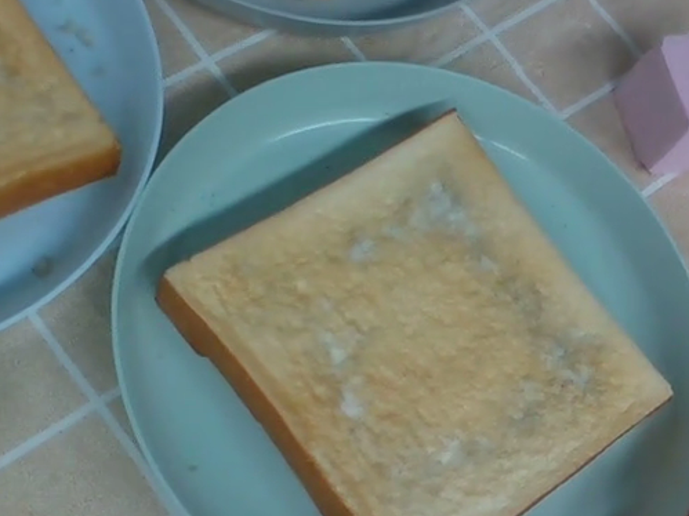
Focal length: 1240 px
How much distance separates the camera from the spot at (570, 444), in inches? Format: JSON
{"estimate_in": 14.4}
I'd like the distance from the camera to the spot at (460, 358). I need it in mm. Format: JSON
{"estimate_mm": 367}
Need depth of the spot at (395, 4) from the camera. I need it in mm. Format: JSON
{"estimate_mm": 445}
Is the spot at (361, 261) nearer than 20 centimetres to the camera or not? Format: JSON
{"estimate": false}
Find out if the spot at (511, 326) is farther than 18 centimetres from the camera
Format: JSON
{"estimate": true}
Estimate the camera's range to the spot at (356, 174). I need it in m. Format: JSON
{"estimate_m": 0.387}
